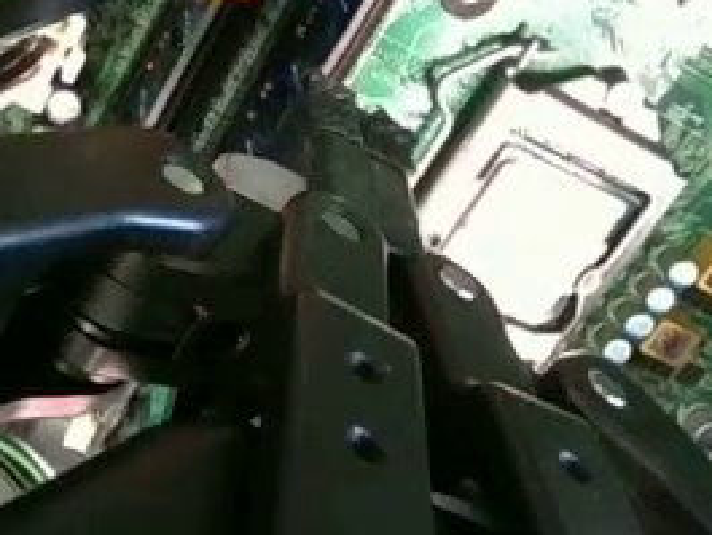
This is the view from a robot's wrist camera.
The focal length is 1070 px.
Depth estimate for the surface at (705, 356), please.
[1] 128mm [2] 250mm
2
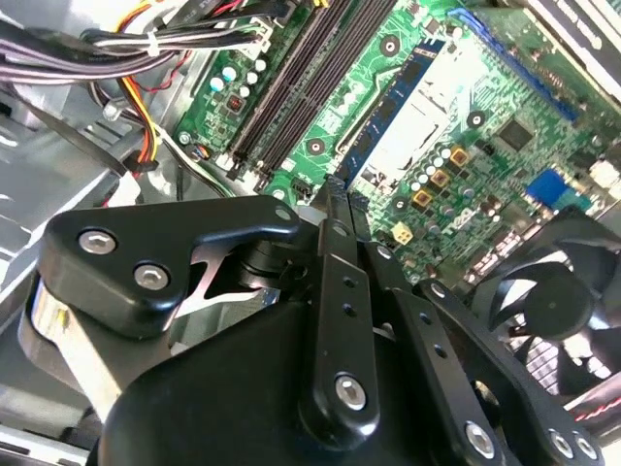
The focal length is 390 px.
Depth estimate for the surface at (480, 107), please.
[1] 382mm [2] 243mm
2
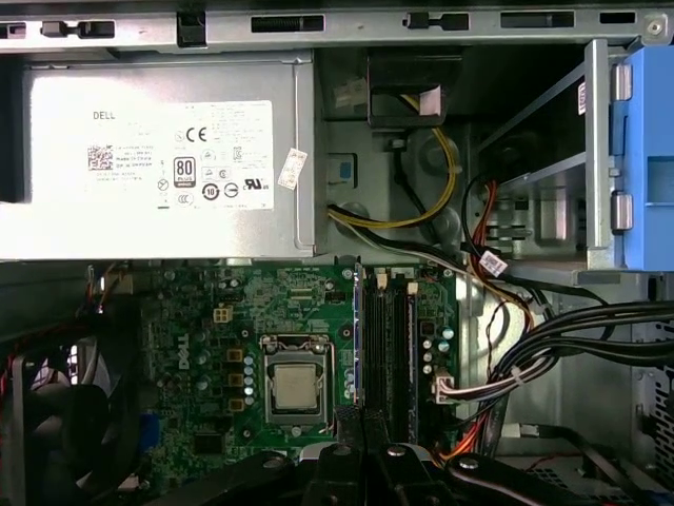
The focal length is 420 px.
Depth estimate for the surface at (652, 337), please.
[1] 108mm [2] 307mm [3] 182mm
2
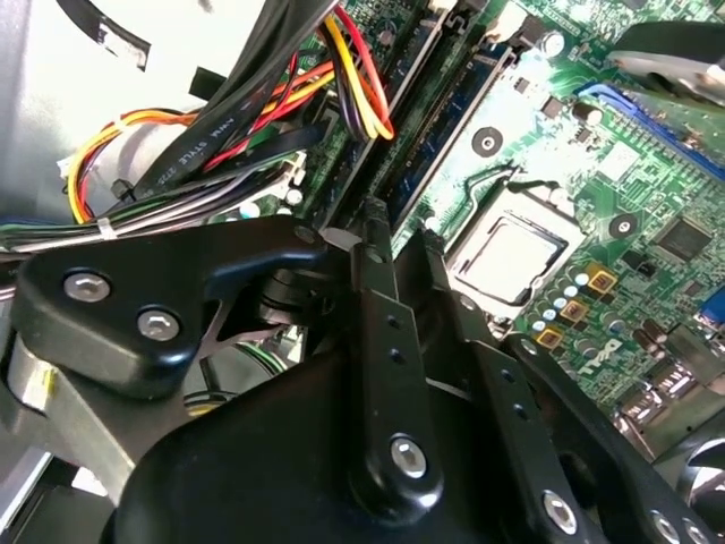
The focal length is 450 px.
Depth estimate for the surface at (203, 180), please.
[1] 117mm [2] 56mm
1
